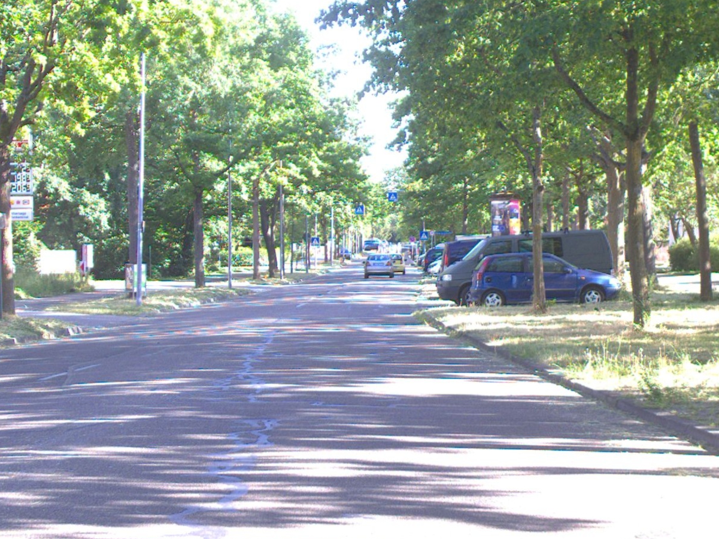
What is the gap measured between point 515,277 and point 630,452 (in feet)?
115

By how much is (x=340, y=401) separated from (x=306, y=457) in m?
5.59

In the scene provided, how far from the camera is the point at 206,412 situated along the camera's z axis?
19011 mm

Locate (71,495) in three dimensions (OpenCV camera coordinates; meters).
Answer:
(-1.77, 1.38, 12.59)

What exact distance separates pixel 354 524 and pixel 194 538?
3.39ft

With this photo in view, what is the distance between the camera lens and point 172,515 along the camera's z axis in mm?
11669

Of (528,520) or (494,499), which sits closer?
(528,520)

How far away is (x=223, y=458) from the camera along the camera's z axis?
48.5 ft

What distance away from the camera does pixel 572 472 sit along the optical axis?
46.7 ft

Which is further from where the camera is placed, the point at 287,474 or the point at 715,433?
the point at 715,433

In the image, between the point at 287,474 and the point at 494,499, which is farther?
the point at 287,474

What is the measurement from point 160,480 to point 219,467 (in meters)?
0.88

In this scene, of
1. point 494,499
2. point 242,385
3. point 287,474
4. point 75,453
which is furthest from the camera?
point 242,385

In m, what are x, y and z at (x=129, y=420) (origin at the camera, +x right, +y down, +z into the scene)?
(-2.05, 1.34, 18.30)

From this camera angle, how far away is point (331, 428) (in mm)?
17334

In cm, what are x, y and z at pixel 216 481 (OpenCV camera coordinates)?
(-94, 138, 1342)

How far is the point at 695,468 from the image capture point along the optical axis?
47.8 feet

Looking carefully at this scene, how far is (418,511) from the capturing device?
39.6 ft

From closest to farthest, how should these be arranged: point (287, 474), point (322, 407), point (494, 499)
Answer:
1. point (494, 499)
2. point (287, 474)
3. point (322, 407)

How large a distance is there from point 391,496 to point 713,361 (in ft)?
44.9

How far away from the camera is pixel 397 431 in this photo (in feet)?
56.2

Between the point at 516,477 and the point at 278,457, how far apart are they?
1.97m

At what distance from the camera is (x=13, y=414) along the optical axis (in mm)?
19330
